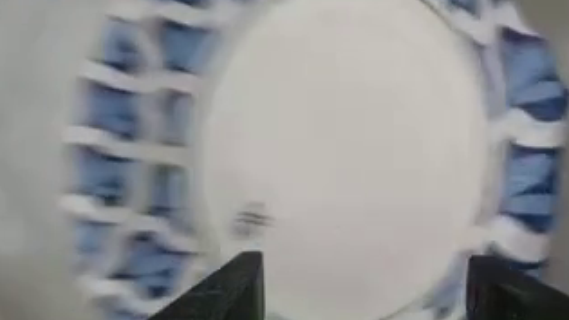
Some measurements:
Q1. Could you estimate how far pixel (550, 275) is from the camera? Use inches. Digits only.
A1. 6.9

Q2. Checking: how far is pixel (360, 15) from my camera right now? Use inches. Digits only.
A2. 8.7

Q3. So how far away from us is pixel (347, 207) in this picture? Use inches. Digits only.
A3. 8.6

